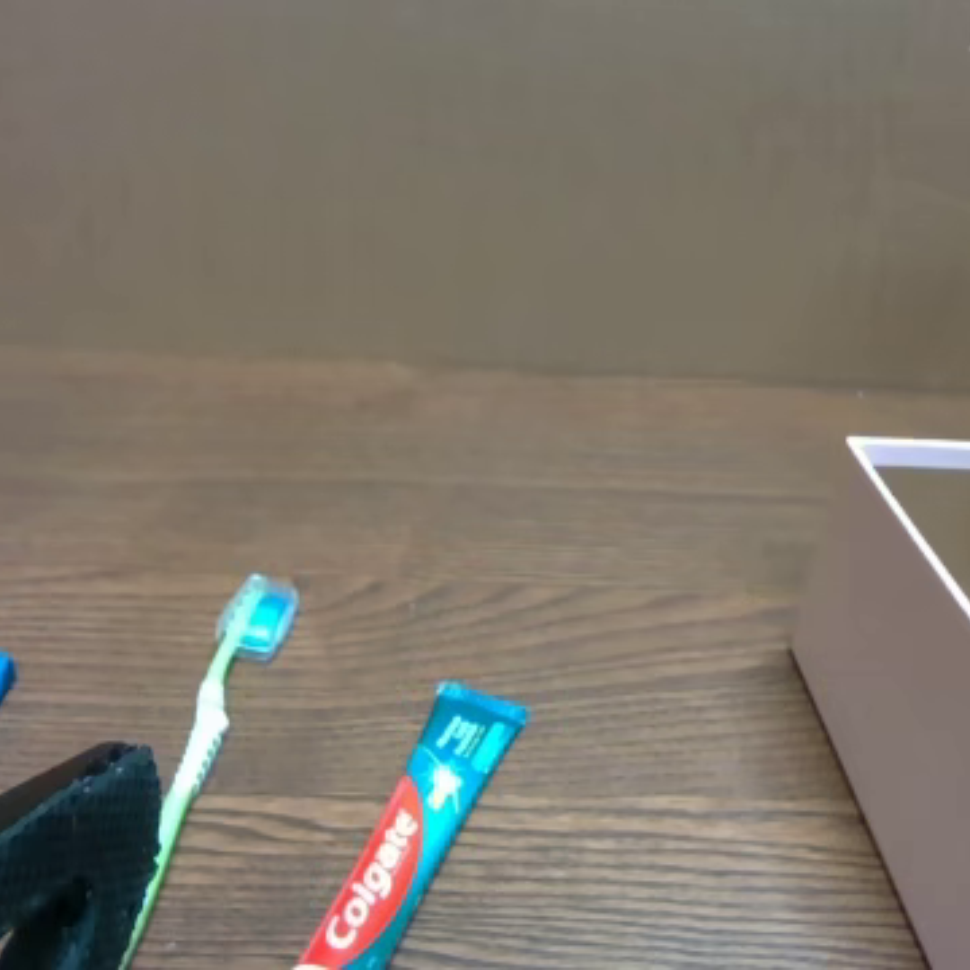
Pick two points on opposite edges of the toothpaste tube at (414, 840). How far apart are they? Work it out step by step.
Actual span ≈ 2.2 cm
Edges: (379, 822), (443, 855)
Span in pixels = sqrt((443 - 379)^2 + (855 - 822)^2) = 72 px
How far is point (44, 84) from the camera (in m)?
0.51
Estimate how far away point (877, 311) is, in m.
0.61
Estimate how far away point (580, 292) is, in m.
0.59
